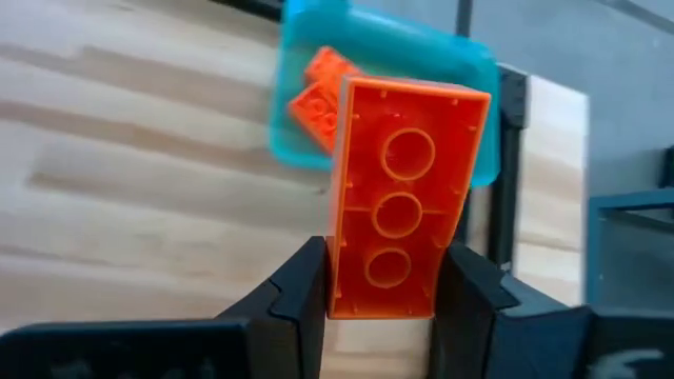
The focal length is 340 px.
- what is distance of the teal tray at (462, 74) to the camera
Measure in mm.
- 328 mm
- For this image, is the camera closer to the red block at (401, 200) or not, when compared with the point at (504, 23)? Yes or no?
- yes
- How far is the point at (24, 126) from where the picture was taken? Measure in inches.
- 10 in
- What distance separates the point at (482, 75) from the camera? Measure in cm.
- 31 cm
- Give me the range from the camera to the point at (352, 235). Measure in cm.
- 9 cm
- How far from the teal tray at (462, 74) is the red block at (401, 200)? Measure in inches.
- 11 in
